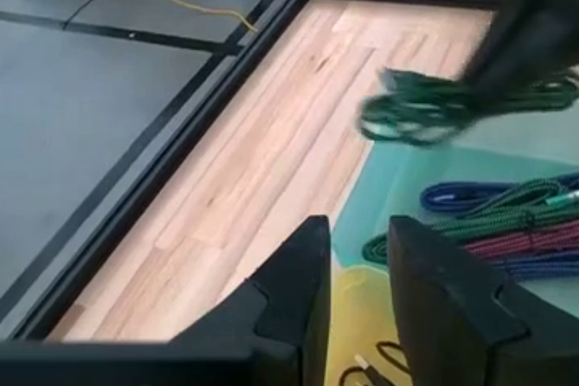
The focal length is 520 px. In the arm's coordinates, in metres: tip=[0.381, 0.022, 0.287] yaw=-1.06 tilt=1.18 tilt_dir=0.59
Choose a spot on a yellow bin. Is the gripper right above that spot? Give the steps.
Yellow bin: at (366, 343)
Spot straight below the gripper: below the image
Gap right in the image ≈ -0.026 m
Gap up in the image ≈ 0.120 m
Image right, in the arm's axes = (cos(yaw), sin(yaw)) = (cos(-1.06), sin(-1.06)) = (0.489, -0.872)
Image up, in the arm's axes = (-sin(yaw), cos(yaw)) = (0.872, 0.489)
Move = gap right × image right + gap up × image up = -0.026 × (0.489, -0.872) + 0.120 × (0.872, 0.489) = (0.092, 0.081) m
New position = tip + move = (0.381, 0.022) + (0.092, 0.081) = (0.473, 0.103) m
Length of the move = √(0.092² + 0.081²) = 0.123 m
Lined up (within 0.02 m)? 0.123 ≥ 0.02, so no
